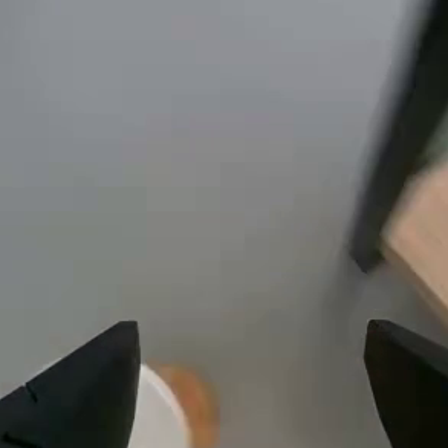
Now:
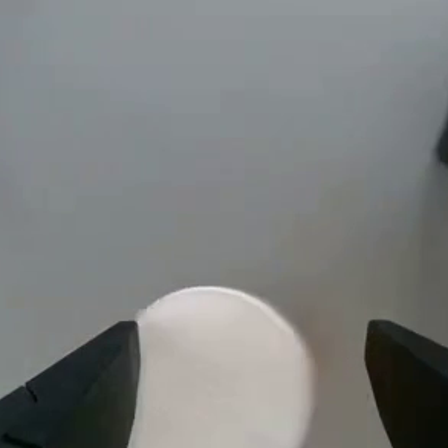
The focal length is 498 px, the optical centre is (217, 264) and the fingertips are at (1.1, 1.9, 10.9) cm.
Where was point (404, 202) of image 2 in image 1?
[311, 287]
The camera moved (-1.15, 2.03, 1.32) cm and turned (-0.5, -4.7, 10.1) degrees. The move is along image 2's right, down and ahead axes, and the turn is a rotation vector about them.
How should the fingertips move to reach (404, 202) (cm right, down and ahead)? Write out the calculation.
Same point in image 1: (311, 287)
Lens distortion: small
Without the rotation = (311, 287) rotated by (0.5, 4.7, -10.1) degrees = (356, 262)
Parallax in y = 262 − 202 = 60 px
Pixels from centre = 262 − 264 = -2 px
Depth = (focal length × move down − pixels from centre × move ahead) / parallax = (498 × 2.03 − (-2) × 1.32) / 60 = (1010.94 − (-2.64)) / 60 = 1013.58 / 60 = 16.9 cm
Right of the camera = (x − centre x) × depth / focal length = (404 − 217) × 16.9 / 498 = 6.3 cm
Down from the camera = (y − centre y) × depth / focal length = (202 − 264) × 16.9 / 498 = -2.1 cm
From the fingertips = (right, down, depth) − fingertips = (6.3, -2.1, 16.9) − (1.1, 1.9, 10.9) = (5.2, -4.0, 6.0) cm
Between the fingers? no
